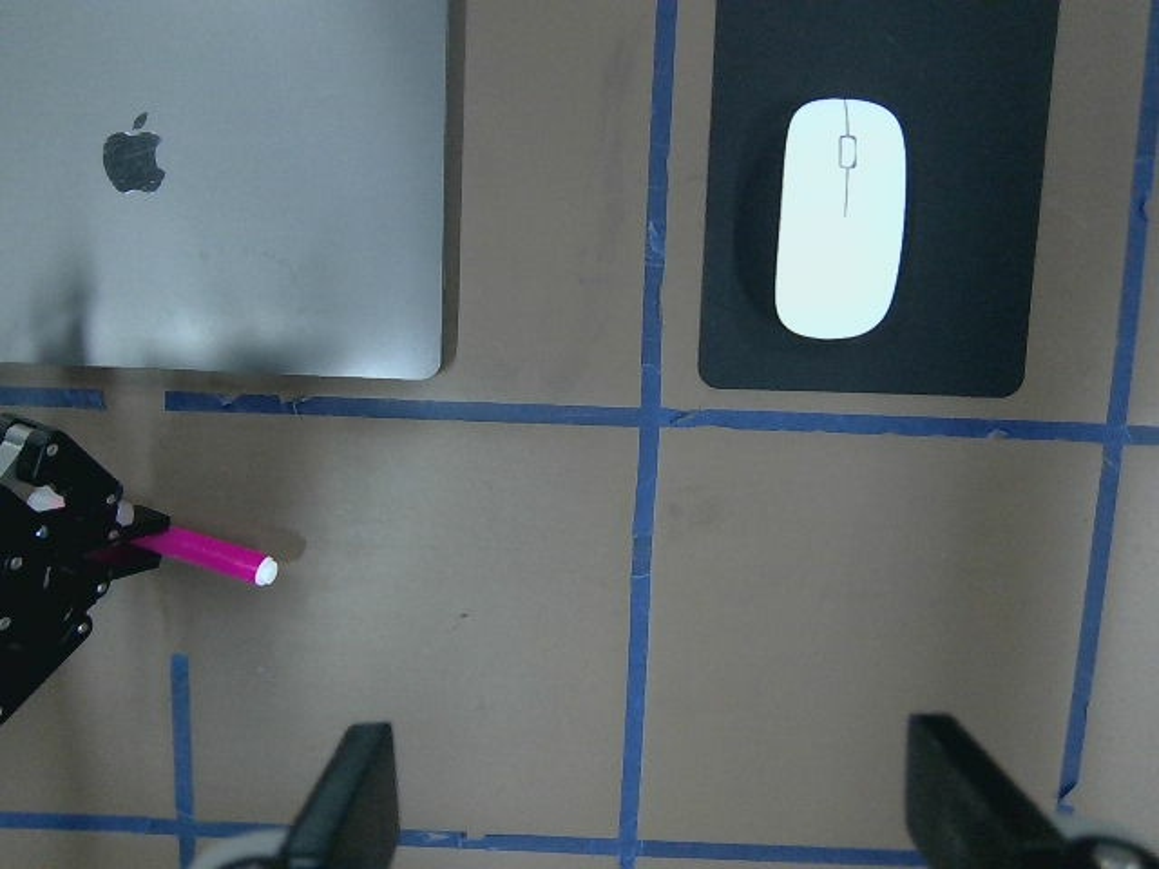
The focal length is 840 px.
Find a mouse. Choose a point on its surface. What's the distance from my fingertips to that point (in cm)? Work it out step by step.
Where the fingertips would meet: at (647, 743), depth: about 16.0 cm
Mouse: at (842, 181), depth: about 39.4 cm
Forward = object depth - fingertip depth = 39.4 - 16.0 = 23.4 cm
Right of the fingertips: about 10.8 cm
Down from the fingertips: about -17.6 cm
Total distance = sqrt(forward^2 + right^2 + down^2) = sqrt(23.4^2 + 10.8^2 + (-17.6)^2) = 31.2 cm
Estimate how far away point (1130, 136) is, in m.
0.408
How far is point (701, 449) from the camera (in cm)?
43.2
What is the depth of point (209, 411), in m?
0.433
